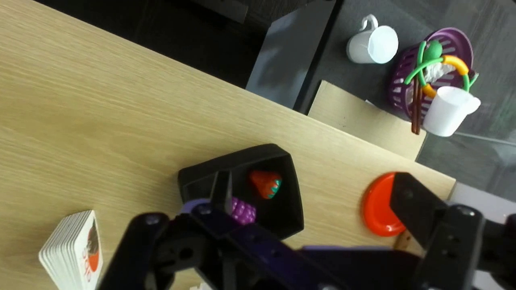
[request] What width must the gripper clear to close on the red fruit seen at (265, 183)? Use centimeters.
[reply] ~4.4cm
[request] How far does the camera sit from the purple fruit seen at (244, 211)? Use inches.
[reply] ~18.0in
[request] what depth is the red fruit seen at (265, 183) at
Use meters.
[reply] ~0.455m
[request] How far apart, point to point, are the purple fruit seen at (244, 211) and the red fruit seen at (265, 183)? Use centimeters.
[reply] ~5.5cm
